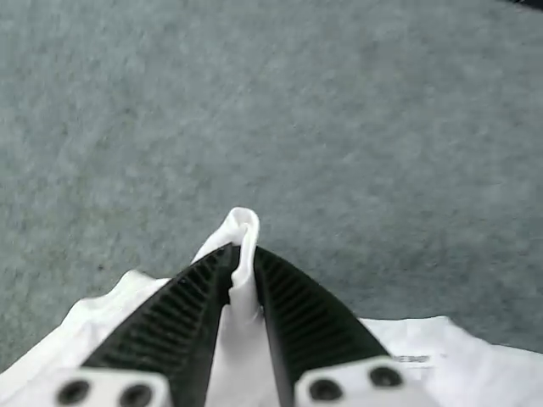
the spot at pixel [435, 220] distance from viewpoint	0.24 meters.
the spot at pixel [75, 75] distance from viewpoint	0.30 meters.
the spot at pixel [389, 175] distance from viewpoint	0.25 meters.
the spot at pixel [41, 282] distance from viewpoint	0.27 meters.
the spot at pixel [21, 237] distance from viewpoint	0.28 meters.
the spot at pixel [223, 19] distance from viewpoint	0.29 meters.
